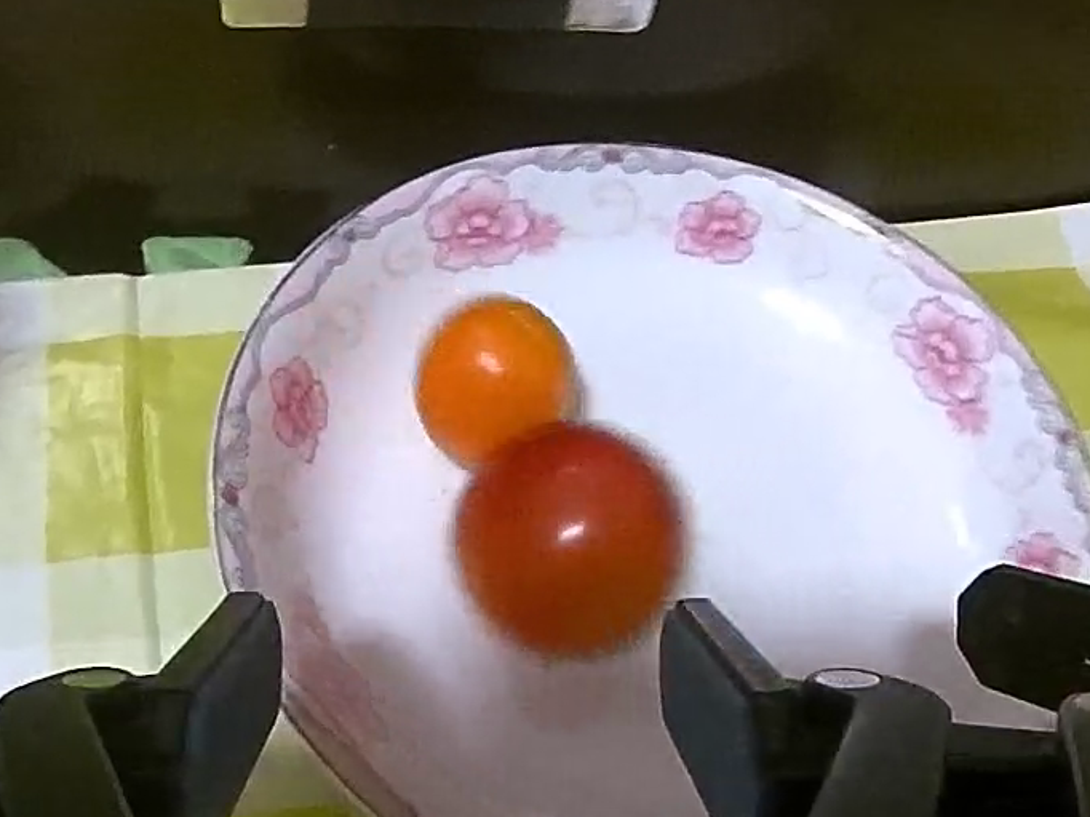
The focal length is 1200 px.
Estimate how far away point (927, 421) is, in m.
0.269
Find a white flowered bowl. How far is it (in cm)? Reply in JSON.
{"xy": [859, 440], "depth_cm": 27.1}
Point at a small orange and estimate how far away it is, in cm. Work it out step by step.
Location: (494, 368)
Edges: (419, 412), (561, 337)
Size in pixels = sqrt((561 - 419)**2 + (412 - 337)**2) = 161 px
True size ~ 3.4 cm
Depth = focal length * true size / size in pixels = 1200 * 3.4 / 161 = 25.3 cm
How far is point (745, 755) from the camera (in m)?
0.110
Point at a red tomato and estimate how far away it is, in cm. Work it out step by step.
Location: (564, 534)
Edges: (481, 608), (660, 471)
Size in pixels = sqrt((660 - 481)**2 + (608 - 471)**2) = 225 px
True size ~ 4.2 cm
Depth = focal length * true size / size in pixels = 1200 * 4.2 / 225 = 22.4 cm
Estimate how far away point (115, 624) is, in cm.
23.0
